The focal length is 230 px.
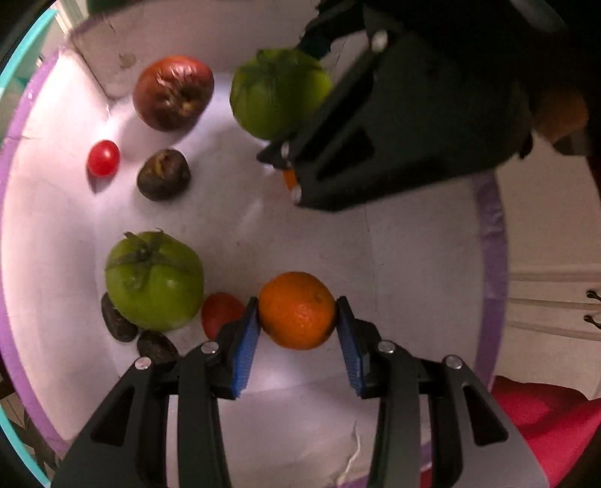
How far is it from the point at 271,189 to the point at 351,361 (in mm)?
124

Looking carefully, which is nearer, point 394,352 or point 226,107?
point 394,352

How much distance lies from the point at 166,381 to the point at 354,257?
0.473 feet

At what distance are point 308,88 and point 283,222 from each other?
9.4cm

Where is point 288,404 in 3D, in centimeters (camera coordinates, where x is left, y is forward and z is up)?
(0.8, 15.4, -12.5)

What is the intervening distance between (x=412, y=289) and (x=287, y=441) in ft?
0.51

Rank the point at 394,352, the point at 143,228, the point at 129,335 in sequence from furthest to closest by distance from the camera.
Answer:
the point at 143,228 > the point at 129,335 > the point at 394,352

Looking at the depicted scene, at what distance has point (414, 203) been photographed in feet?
0.45

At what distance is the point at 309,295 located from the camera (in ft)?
0.33

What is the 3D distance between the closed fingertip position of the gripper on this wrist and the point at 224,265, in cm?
5.9

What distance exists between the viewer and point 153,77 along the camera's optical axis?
0.307ft

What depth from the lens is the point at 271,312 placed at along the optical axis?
10.1cm

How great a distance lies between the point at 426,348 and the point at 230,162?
0.19 metres

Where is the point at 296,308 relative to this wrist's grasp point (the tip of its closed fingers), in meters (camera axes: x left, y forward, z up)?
(0.001, -0.032, 0.008)

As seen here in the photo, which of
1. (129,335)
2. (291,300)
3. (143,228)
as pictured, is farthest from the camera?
(143,228)

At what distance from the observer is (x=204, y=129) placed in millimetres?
153

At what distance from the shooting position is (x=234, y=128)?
6.23 inches

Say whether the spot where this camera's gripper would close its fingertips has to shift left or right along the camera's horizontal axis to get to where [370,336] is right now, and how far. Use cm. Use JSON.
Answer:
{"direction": "right", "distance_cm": 2.9}

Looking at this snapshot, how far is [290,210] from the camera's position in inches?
6.41

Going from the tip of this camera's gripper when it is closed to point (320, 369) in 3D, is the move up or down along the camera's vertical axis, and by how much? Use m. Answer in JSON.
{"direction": "down", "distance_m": 0.061}

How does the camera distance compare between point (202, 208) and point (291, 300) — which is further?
point (202, 208)

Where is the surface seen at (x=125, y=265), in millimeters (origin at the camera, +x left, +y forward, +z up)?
(84, 89, -9)

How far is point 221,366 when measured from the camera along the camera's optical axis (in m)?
0.07

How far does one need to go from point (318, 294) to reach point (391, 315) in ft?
0.30

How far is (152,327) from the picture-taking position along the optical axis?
0.336 ft

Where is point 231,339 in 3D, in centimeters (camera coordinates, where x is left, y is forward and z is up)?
(2.6, 8.4, -3.7)

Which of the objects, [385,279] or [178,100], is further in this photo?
[385,279]
